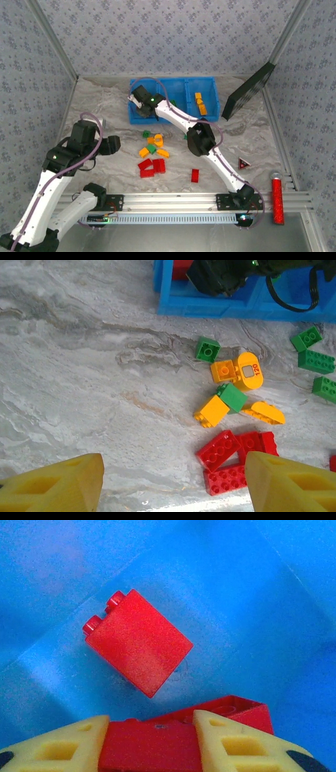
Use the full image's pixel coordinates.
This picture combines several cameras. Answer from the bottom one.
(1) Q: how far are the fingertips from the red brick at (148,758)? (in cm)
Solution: 2.6 cm
